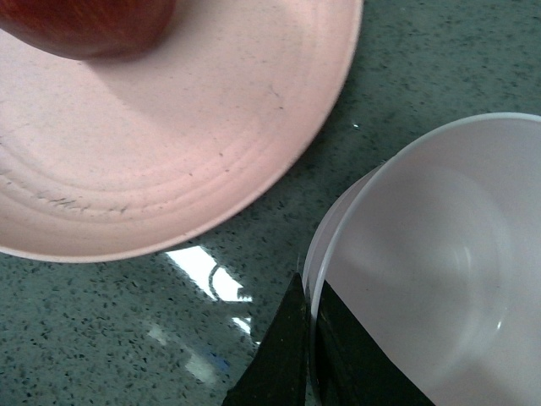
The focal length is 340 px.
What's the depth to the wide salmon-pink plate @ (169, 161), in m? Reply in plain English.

The depth of the wide salmon-pink plate @ (169, 161) is 0.160 m.

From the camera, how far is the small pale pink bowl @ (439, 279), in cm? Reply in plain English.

The range from the camera to the small pale pink bowl @ (439, 279) is 14.5 cm.

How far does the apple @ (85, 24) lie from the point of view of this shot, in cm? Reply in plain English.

The distance between the lens and the apple @ (85, 24) is 11.1 cm.

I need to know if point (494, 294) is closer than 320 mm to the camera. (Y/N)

Y

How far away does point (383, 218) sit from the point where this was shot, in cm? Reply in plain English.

Point (383, 218) lies at roughly 13.9 cm from the camera.

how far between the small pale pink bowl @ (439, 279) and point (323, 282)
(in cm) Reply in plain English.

Measured point to point, the small pale pink bowl @ (439, 279) and point (323, 282) are 8.4 cm apart.

